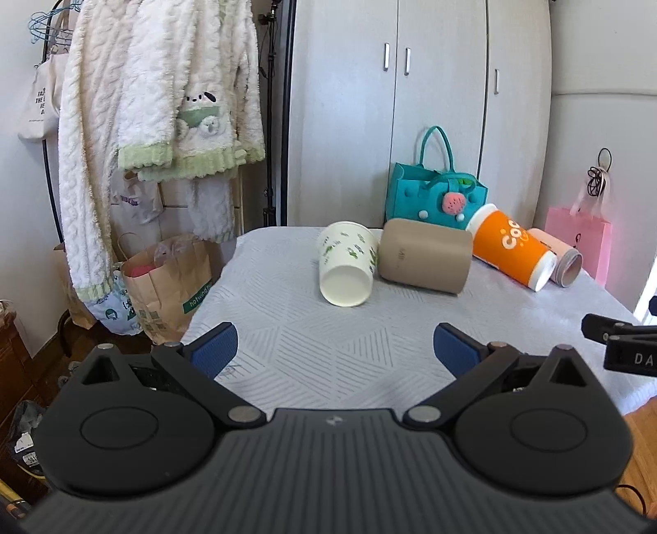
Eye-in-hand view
The range from the camera to the spot at (x=354, y=31) is 78.2 cm.
From the lens, the tan cylinder cup at (x=425, y=256) is about 31.8 cm away.
The segment joining the tan cylinder cup at (x=425, y=256) and the brown paper bag at (x=168, y=279) has a length of 78.3 cm.
The brown paper bag at (x=168, y=279) is at a depth of 82.7 cm.
Of the two, the spot at (x=455, y=321) and the orange cup at (x=509, y=251), the farther is the orange cup at (x=509, y=251).
In camera coordinates, the spot at (x=289, y=207) has a depth of 100.3 cm.
The camera is separated from the peach tube at (x=561, y=256) by 36.0 cm.
Looking through the camera, the spot at (x=437, y=286) is about 32.9 cm away.
